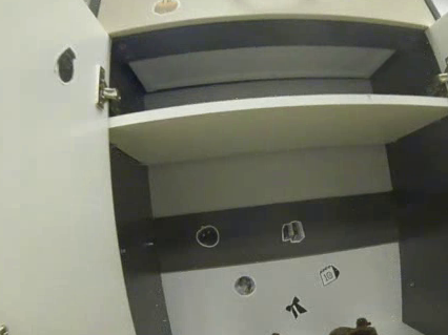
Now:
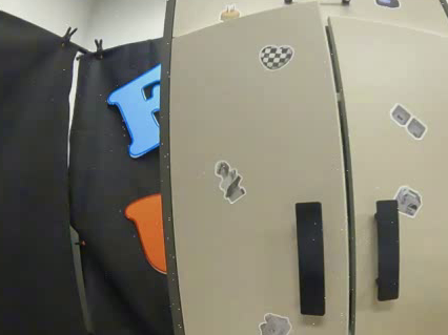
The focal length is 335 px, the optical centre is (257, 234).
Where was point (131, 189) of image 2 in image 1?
hidden
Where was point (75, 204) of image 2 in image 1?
hidden
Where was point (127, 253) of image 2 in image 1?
hidden
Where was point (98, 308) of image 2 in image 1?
out of view
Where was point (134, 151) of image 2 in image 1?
hidden
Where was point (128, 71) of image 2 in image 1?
hidden
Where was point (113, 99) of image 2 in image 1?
hidden
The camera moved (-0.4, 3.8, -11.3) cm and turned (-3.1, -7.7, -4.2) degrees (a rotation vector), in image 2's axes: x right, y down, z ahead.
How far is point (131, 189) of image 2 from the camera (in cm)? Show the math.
Match in image 1: hidden, so can't triangulate
Depth ~ 105.0 cm
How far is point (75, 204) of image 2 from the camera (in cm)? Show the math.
Match in image 1: hidden, so can't triangulate
Depth ~ 103.2 cm
